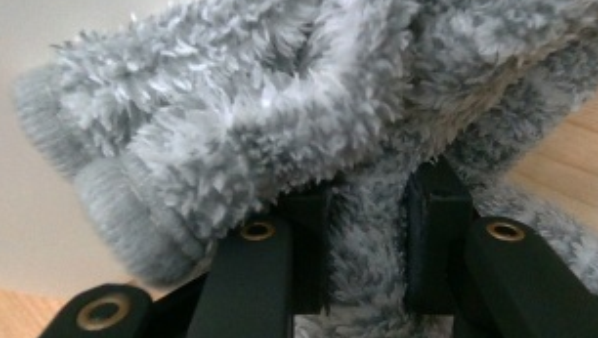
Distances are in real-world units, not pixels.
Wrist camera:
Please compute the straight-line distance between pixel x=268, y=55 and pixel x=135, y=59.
0.9 inches or so.
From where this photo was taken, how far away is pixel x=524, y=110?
The depth is 3.3 inches.
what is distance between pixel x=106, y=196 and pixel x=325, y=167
I'd say 1.5 inches.
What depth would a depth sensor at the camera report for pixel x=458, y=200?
Approximately 2.8 inches.
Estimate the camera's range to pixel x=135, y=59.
The depth is 3.0 inches.
